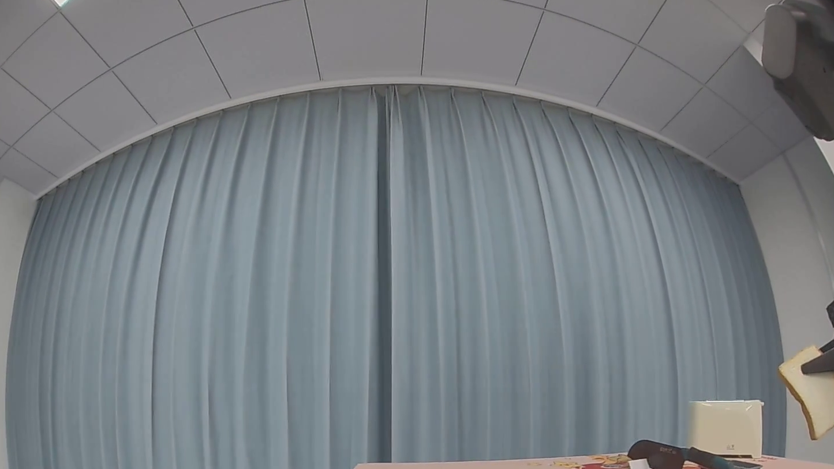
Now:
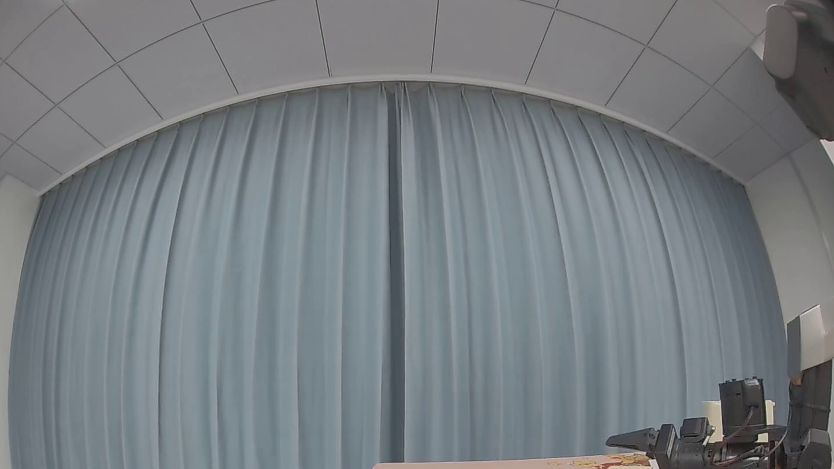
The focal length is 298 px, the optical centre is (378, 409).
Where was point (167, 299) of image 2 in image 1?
[160, 302]
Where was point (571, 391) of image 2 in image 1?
[559, 392]
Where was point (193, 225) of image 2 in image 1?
[186, 229]
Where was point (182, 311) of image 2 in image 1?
[175, 314]
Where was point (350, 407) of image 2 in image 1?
[338, 408]
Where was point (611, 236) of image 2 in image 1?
[601, 237]
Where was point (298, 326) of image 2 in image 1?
[287, 329]
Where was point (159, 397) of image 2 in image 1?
[152, 398]
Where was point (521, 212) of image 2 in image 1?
[509, 213]
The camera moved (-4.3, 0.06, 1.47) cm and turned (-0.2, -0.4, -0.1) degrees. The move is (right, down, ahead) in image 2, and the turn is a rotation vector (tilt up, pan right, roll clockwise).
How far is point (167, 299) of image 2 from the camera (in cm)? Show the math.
Match in image 1: (160, 302)
Lens distortion: too large to triangulate
Depth by eye: about 129.1 cm
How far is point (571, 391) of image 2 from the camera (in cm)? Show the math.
Match in image 1: (559, 392)
Lens distortion: too large to triangulate
Depth by eye: about 120.0 cm
